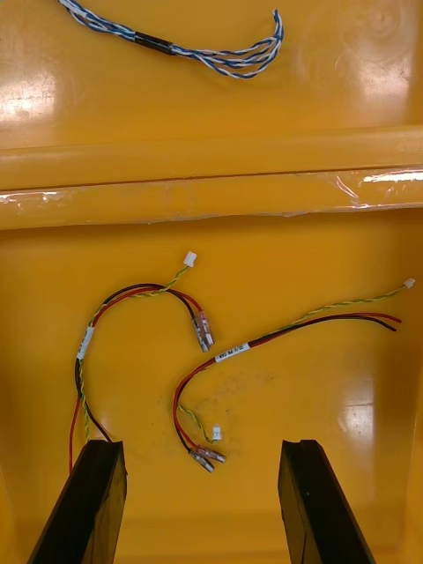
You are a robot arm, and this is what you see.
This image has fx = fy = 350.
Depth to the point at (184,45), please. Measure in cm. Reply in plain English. The point at (184,45) sits 18 centimeters from the camera.
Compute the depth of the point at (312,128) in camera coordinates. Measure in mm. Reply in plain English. The point at (312,128) sits 192 millimeters from the camera.
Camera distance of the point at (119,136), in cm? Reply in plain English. From where the picture was taken, the point at (119,136) is about 19 centimeters away.
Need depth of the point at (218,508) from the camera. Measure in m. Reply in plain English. Measured from the camera, the point at (218,508) is 0.26 meters away.
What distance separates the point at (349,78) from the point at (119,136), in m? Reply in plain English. In the real scene, the point at (349,78) and the point at (119,136) are separated by 0.13 meters, point to point.
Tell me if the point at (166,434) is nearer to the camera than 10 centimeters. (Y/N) N
